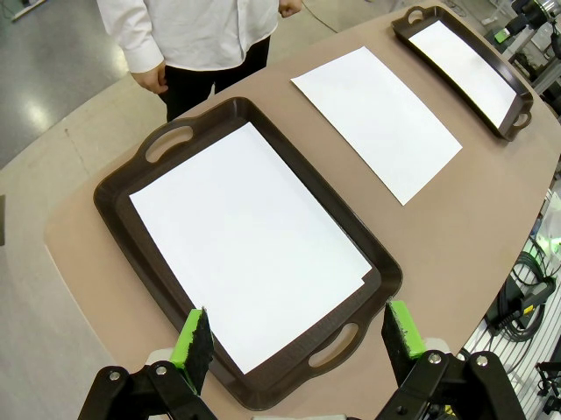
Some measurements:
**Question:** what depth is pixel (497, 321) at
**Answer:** Estimated at 59.1 centimeters.

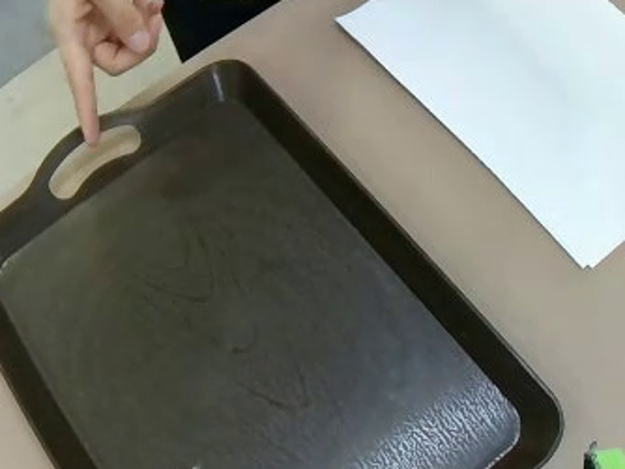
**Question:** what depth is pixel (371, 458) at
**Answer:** Estimated at 42.3 centimeters.

